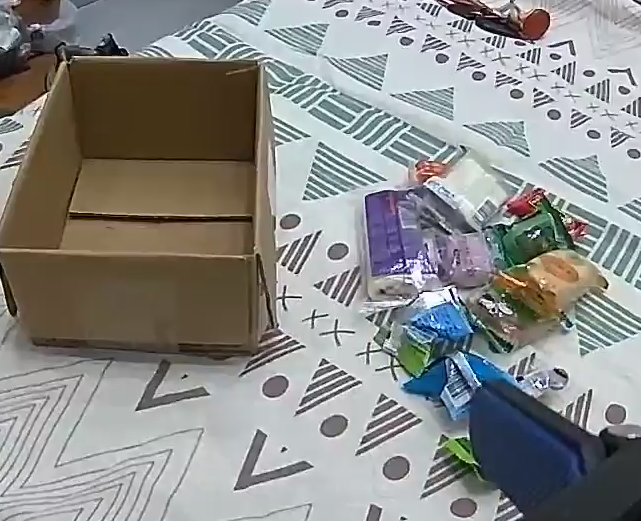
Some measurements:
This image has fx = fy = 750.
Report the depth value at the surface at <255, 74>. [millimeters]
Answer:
535 mm from the camera.
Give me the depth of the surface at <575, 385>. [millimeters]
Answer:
It's 465 mm away.
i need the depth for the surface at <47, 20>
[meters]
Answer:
1.466 m or so.
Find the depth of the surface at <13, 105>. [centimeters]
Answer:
Somewhere near 135.1 cm.
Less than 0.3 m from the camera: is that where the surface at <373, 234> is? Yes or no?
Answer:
no
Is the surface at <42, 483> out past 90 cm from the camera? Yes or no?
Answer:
no
